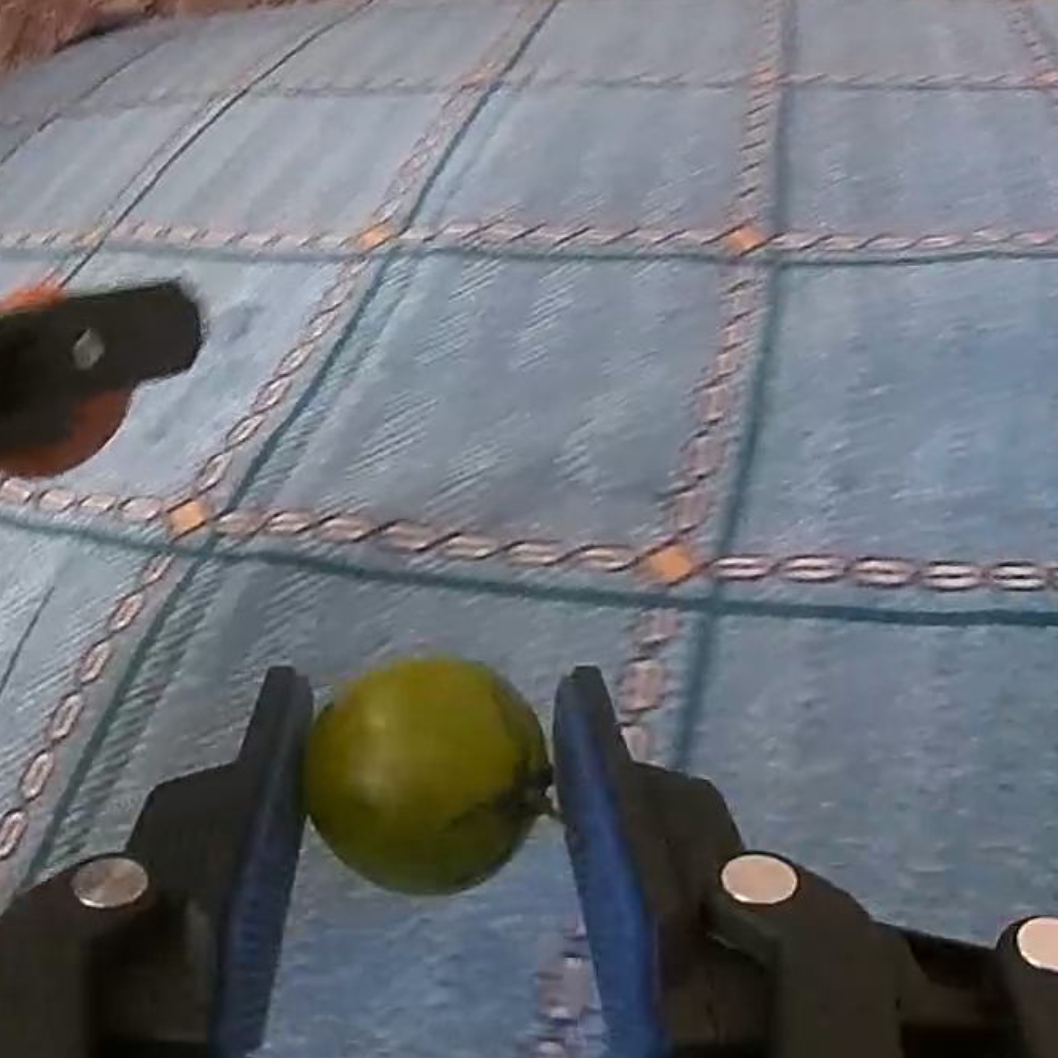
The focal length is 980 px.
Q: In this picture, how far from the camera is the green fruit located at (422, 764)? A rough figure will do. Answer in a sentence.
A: From the viewpoint of this photo, the green fruit located at (422, 764) is 10 centimeters away.
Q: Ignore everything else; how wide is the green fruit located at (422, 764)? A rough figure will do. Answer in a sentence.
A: For the green fruit located at (422, 764), the width is 3 centimeters.
